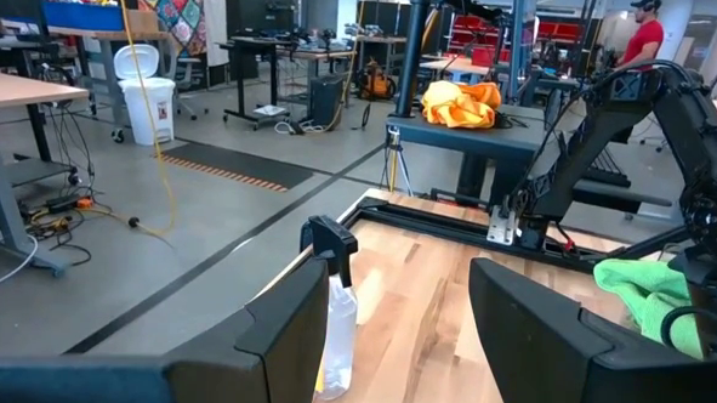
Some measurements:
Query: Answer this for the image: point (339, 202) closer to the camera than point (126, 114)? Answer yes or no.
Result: Yes
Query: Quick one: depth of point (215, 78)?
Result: 5.73 meters
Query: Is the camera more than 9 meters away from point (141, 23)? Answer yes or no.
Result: No
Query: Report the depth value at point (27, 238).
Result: 2.10 meters
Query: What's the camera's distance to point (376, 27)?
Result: 5.72 meters
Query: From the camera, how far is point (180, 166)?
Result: 3.45 meters
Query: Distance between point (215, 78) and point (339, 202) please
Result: 3.75 meters
